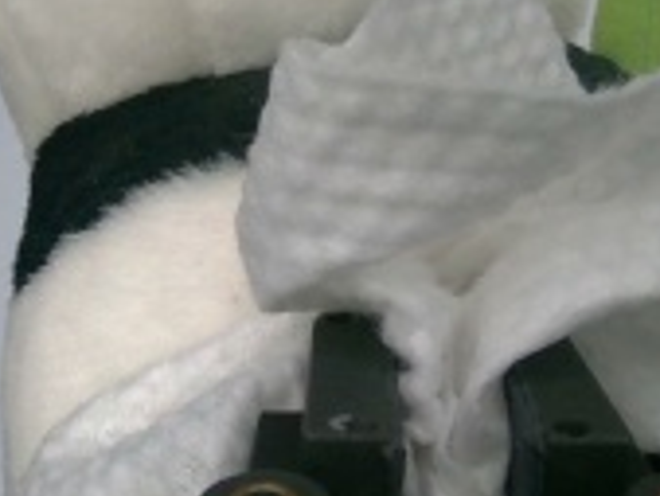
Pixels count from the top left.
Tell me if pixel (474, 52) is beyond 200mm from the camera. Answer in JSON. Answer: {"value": false}
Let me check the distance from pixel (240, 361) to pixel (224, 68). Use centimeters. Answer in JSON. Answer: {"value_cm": 7.3}
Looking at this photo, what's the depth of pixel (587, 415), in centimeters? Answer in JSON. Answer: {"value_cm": 8.0}
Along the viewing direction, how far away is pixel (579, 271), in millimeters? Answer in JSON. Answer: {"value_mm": 92}
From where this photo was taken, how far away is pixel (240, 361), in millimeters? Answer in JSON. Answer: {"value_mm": 108}
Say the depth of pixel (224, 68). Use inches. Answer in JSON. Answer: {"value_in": 6.4}
